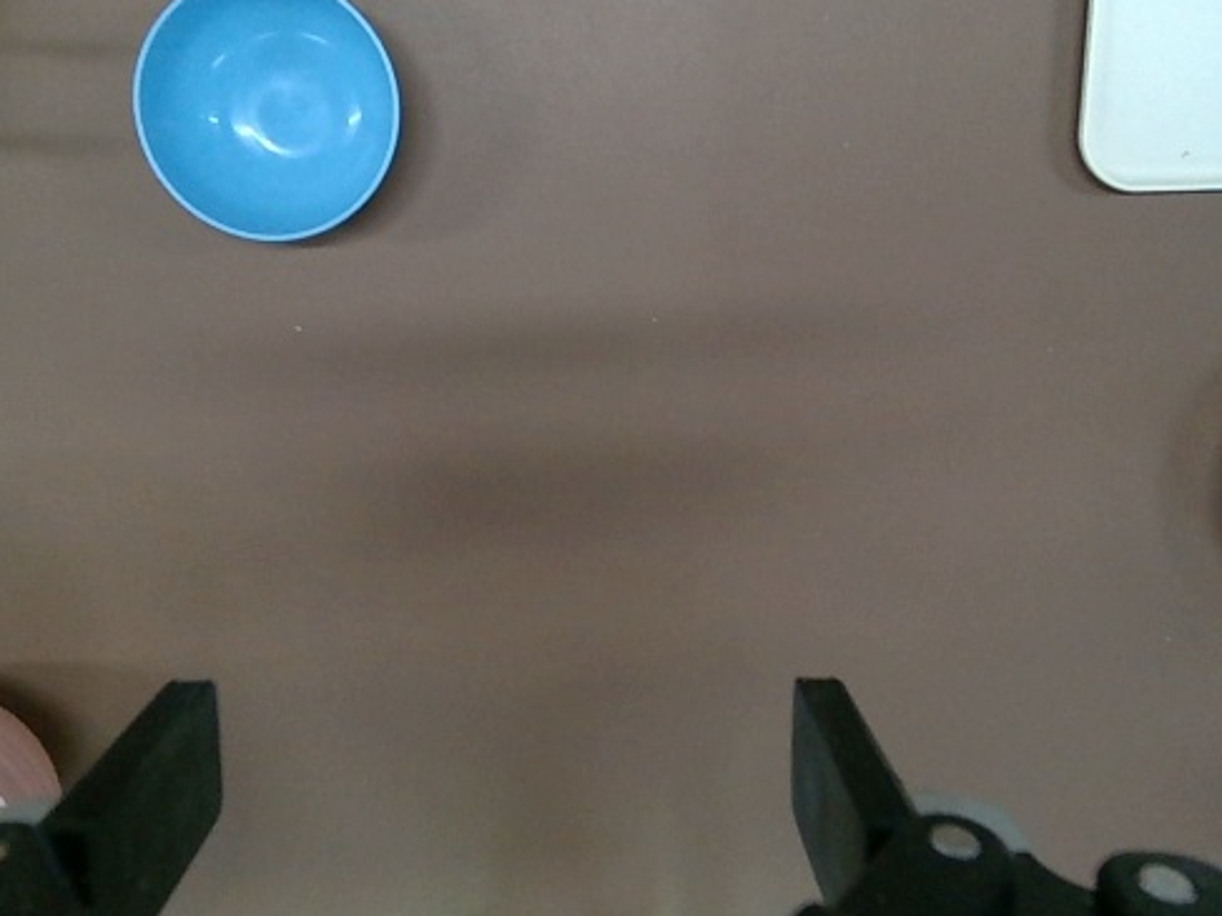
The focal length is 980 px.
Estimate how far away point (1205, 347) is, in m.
0.569
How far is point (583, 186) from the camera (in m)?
0.547
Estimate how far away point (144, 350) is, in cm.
56.4
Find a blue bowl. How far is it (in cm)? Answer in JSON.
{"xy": [264, 81], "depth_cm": 51.8}
